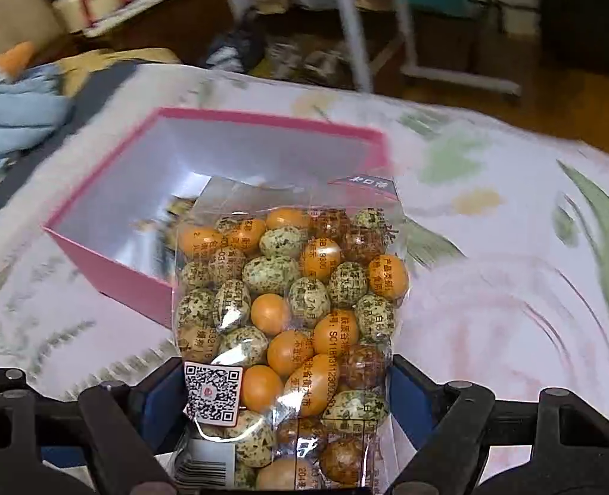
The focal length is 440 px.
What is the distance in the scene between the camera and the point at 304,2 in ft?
5.025

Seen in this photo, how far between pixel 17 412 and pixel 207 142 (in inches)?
18.39

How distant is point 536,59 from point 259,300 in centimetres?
159.3

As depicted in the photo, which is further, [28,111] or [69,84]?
[69,84]

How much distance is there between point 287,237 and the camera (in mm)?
149

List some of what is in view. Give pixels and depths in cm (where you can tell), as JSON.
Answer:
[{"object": "pink box", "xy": [121, 263]}, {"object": "bed", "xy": [558, 269], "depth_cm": 35.5}]

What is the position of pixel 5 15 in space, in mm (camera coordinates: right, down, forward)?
(-792, -640, 875)

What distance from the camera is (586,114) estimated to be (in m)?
1.100

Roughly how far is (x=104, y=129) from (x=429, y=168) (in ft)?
1.988

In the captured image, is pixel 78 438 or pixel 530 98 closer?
pixel 78 438

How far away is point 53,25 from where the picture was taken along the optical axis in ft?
3.277

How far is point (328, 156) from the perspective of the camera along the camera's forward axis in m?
0.429

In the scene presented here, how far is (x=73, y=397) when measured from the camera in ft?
1.275

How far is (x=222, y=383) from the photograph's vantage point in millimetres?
126

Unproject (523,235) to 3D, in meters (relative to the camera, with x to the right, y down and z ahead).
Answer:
(0.210, -0.013, 0.390)

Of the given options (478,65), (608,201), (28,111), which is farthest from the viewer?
(478,65)

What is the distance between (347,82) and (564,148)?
3.546 feet

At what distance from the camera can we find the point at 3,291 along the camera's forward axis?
0.536m
